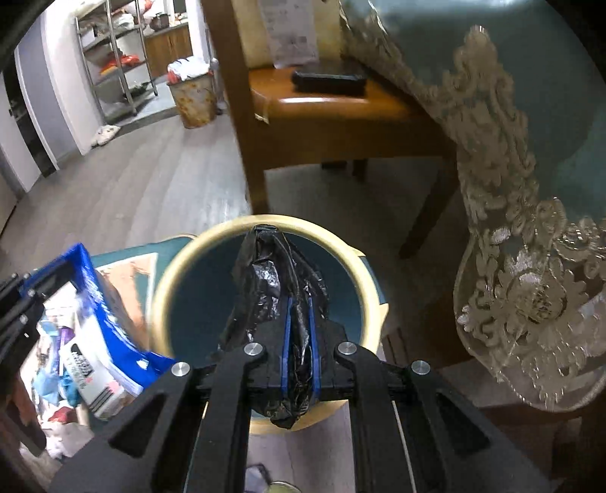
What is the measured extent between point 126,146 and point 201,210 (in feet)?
3.231

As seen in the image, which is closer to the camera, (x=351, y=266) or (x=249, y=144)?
(x=249, y=144)

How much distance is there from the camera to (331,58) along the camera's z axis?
0.293 m

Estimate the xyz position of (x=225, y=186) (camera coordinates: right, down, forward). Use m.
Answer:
(-0.257, -0.212, 0.755)

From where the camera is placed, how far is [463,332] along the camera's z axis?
196mm

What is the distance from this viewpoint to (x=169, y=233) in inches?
25.36

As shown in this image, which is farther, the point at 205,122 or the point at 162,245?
the point at 205,122

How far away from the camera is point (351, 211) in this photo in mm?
684

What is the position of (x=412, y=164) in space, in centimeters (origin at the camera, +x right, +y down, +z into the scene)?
(45.6, -34.1, 83.0)

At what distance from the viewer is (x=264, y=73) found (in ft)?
0.934

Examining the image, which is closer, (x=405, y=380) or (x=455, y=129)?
(x=405, y=380)

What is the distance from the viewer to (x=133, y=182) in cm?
80.9

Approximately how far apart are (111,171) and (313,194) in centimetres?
109.6

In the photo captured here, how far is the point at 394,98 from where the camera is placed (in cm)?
20.9

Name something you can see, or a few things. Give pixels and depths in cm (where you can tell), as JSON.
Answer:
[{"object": "black plastic bag", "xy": [273, 288], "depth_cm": 14.3}, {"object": "round bin", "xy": [369, 300], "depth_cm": 24.2}, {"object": "wooden chair", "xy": [333, 102], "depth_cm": 20.3}, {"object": "lace-edged tablecloth", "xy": [523, 288]}]

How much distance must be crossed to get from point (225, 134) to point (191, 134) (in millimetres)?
219

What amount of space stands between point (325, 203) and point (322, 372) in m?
0.661

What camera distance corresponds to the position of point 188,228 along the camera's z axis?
654 millimetres
